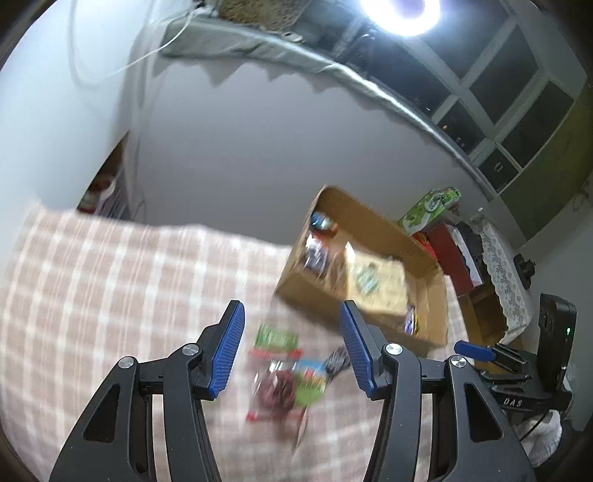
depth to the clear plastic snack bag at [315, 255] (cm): 27.8
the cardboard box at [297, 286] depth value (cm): 23.0
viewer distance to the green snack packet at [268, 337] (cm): 22.6
